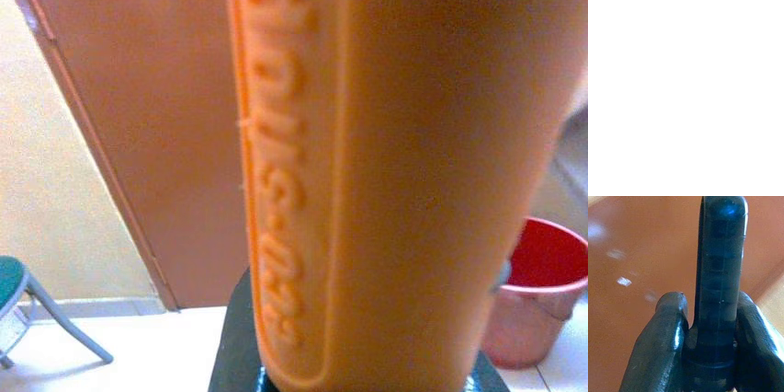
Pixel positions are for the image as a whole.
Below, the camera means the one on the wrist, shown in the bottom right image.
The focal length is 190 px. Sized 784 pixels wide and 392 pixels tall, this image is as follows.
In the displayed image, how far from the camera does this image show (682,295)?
0.306ft

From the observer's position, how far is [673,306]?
7.5 centimetres

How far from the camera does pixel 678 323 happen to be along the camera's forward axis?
0.067 m

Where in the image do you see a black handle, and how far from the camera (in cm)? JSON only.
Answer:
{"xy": [719, 248], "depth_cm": 5.7}

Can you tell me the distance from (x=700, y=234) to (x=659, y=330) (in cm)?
3.4

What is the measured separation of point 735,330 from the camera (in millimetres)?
70

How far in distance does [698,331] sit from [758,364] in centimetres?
2.1

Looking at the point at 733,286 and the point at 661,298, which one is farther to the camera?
the point at 661,298

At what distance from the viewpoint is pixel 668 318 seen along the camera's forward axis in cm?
6.7

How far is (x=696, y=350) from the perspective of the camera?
65 mm

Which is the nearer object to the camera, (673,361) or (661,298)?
(673,361)

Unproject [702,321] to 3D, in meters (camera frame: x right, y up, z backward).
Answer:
(0.006, -0.009, -0.062)

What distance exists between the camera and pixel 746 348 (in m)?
0.061

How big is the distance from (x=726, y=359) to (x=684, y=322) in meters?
0.020

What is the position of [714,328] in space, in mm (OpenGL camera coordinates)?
(9, -11, -62)

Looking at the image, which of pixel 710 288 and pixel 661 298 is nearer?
pixel 710 288

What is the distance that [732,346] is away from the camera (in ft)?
0.212

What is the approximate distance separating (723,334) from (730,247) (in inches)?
1.13
